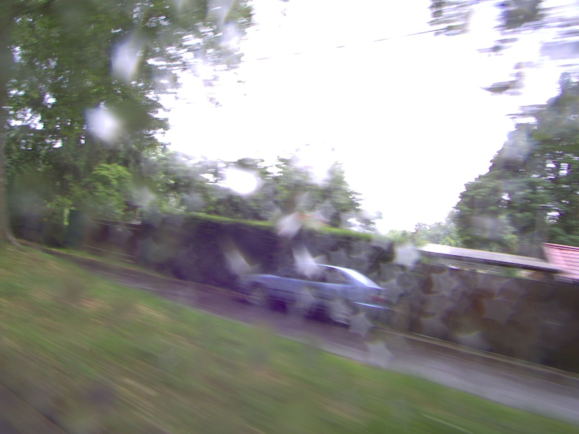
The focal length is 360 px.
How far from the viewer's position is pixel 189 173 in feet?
55.9

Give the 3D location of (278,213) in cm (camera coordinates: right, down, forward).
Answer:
(-44, -12, 1436)

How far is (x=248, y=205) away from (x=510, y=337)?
29.3 ft

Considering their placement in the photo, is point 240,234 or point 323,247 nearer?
point 323,247

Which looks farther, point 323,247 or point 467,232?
point 467,232

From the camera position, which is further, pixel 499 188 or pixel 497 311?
pixel 499 188

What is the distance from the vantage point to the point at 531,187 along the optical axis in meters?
25.0

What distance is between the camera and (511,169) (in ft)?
85.9

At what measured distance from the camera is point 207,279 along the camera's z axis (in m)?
13.1

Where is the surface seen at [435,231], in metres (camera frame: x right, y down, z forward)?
(32.30, 3.08, 80.61)

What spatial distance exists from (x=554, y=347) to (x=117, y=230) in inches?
637

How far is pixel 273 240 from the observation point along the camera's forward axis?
1184 centimetres

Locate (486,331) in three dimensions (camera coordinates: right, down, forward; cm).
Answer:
(479, 270, 885)

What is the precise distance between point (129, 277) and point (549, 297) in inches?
450

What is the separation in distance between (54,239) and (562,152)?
67.3 ft

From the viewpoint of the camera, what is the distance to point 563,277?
10.2 m

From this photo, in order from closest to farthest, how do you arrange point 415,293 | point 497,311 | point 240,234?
point 497,311 < point 415,293 < point 240,234

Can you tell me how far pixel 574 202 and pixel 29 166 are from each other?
3450 centimetres

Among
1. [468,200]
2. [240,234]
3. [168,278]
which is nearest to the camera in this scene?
[240,234]

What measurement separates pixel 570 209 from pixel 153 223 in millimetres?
25591

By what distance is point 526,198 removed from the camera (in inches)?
956

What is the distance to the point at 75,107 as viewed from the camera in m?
12.6

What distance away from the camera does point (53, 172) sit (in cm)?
2410
